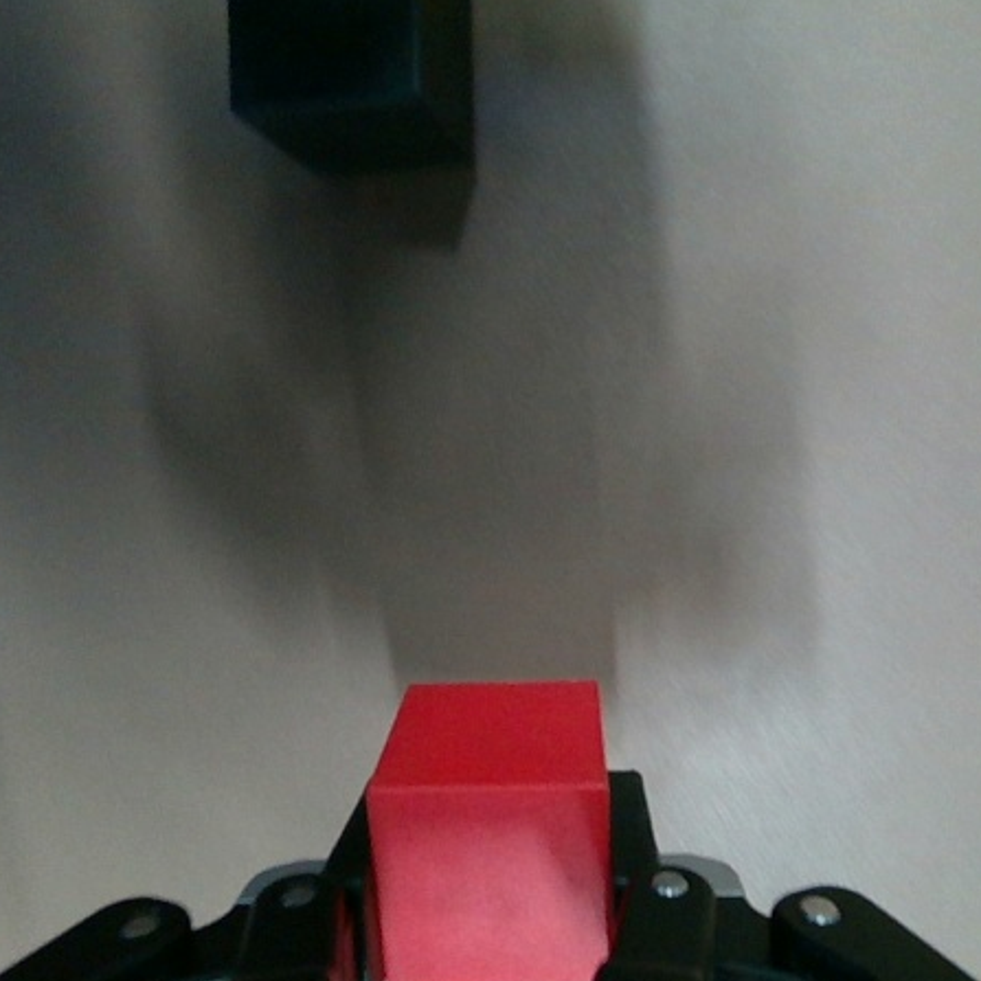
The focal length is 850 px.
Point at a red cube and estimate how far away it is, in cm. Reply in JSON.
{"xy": [492, 828], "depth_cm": 12.2}
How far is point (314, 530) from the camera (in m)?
0.19
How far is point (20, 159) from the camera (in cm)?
18.4
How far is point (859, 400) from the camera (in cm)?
17.4
